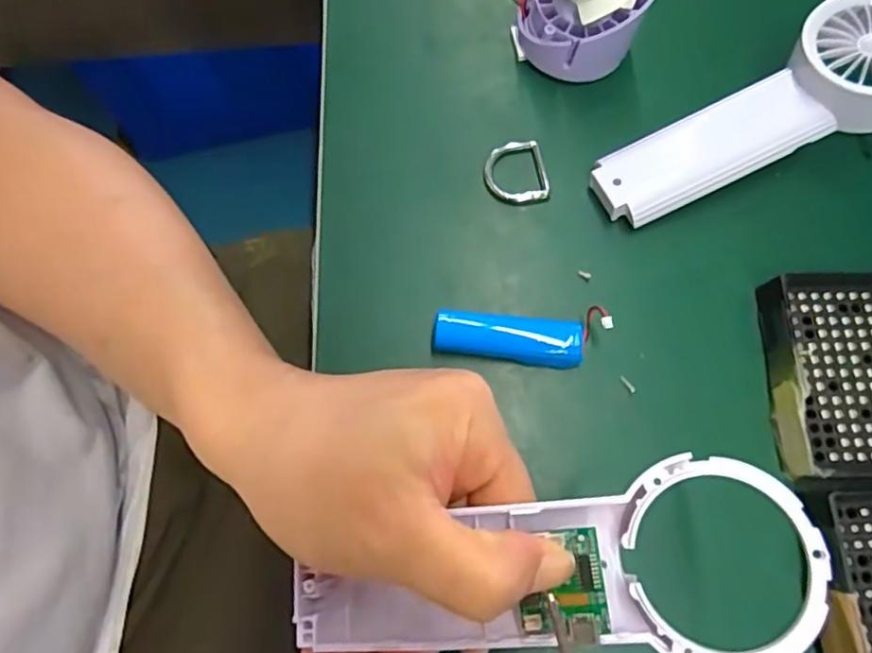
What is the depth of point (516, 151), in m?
0.319
